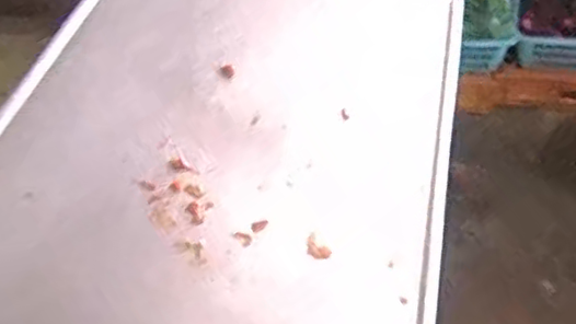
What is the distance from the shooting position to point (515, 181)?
6.208 feet

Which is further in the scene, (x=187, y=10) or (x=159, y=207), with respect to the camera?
(x=187, y=10)

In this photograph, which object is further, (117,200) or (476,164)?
(476,164)

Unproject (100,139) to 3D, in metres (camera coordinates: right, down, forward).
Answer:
(-0.137, -0.016, 0.508)

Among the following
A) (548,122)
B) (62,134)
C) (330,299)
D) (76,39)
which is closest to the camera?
(330,299)

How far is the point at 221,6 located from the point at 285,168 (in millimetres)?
198

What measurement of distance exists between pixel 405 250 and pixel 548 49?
1562 mm

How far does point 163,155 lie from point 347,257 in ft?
0.506

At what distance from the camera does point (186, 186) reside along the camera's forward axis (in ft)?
1.589

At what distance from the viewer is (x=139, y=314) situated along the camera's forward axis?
42.0 centimetres

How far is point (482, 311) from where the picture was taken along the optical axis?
1499 millimetres

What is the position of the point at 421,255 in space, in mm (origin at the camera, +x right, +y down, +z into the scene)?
(89, 63, 455)

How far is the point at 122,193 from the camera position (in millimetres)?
478

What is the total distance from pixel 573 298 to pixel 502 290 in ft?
0.557

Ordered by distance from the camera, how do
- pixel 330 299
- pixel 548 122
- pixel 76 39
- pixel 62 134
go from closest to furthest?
pixel 330 299, pixel 62 134, pixel 76 39, pixel 548 122

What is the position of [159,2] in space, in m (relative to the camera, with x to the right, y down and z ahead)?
(-0.114, -0.142, 0.617)

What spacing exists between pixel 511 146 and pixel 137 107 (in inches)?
61.10

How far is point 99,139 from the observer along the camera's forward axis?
0.507 metres

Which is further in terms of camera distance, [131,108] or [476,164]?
[476,164]

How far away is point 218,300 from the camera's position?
429 millimetres

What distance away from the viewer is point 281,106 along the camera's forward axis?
1.798 feet

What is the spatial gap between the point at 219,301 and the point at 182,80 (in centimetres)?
20.4

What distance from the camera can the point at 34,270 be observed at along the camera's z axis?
0.434 metres
